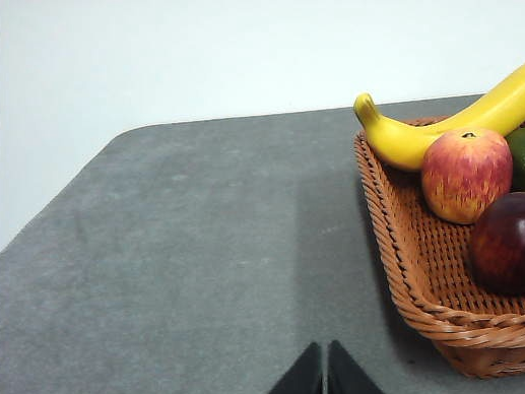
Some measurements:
The peach-like fruit has a width of 6.8 centimeters.
The basket has a depth from the camera of 20.7 centimeters.
The 3D distance between the peach-like fruit seen at (467, 173) and the basket seen at (521, 325) comes to 16.1 centimeters.
Relative to the camera, the peach-like fruit sits at a depth of 34.1 centimeters.
